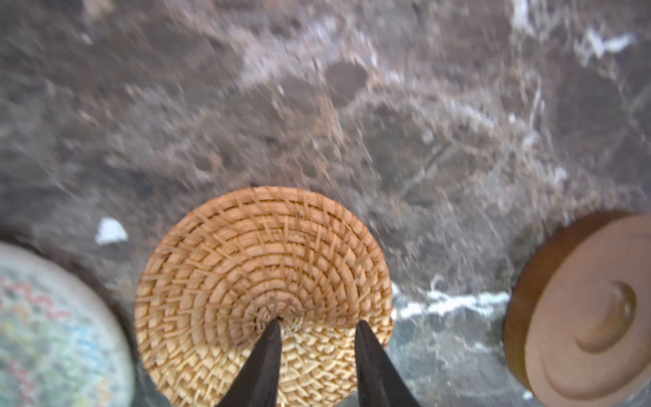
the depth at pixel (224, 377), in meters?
The camera is 0.10 meters from pixel (224, 377).
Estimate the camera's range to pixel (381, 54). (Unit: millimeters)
About 87 millimeters from the camera.
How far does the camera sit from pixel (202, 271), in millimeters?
It's about 87 millimeters away.
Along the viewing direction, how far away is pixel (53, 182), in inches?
About 3 inches from the camera.
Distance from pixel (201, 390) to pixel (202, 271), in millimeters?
50 millimeters or so.
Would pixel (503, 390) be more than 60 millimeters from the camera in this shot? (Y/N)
Y
